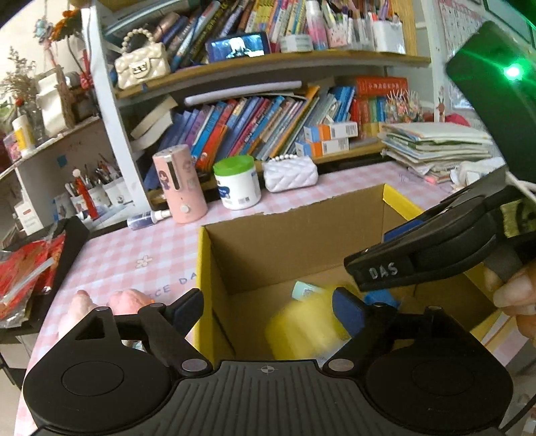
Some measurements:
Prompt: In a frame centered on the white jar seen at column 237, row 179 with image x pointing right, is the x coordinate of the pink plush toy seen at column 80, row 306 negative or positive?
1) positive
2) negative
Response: 2) negative

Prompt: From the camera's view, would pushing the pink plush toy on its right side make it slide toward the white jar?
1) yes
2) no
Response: 2) no

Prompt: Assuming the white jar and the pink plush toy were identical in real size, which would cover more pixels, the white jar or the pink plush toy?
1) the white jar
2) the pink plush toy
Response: 2) the pink plush toy

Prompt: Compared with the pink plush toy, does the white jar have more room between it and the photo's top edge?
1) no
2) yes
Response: 1) no

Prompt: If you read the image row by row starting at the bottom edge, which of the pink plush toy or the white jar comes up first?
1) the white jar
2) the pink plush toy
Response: 2) the pink plush toy

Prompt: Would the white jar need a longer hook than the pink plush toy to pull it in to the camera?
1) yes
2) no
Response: 1) yes

